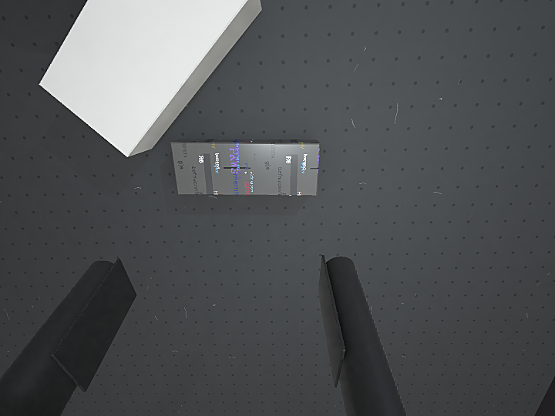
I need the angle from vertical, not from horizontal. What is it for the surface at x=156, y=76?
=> 90°
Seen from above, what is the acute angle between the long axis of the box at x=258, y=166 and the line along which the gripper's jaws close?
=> 1°
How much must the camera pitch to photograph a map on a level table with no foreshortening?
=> 22°
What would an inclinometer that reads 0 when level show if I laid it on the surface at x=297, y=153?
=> 0°
